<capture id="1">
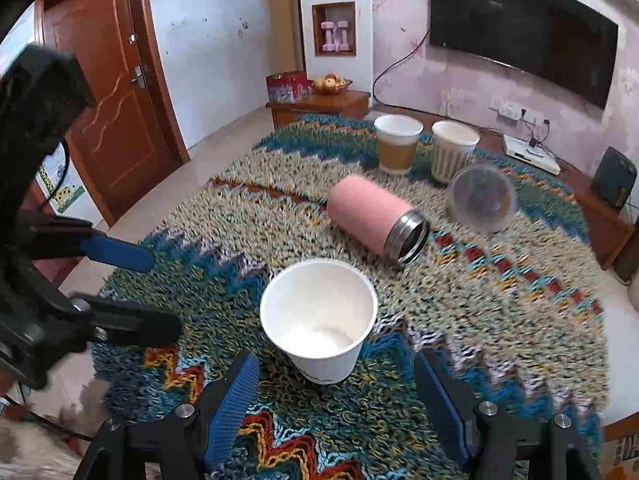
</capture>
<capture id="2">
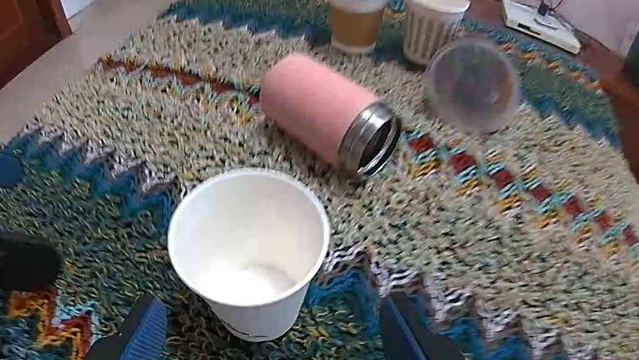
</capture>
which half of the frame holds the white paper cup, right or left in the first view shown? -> right
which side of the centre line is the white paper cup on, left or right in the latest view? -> right
